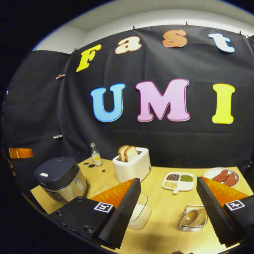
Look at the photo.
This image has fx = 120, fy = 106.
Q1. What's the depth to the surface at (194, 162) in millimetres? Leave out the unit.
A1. 685

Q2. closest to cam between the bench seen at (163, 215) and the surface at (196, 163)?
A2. bench seen at (163, 215)

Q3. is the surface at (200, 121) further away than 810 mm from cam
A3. No.

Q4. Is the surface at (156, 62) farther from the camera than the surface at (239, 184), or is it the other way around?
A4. surface at (156, 62)

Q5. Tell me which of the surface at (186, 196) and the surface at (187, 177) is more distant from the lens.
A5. surface at (187, 177)

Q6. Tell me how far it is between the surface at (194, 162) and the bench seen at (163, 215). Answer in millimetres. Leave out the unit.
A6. 557

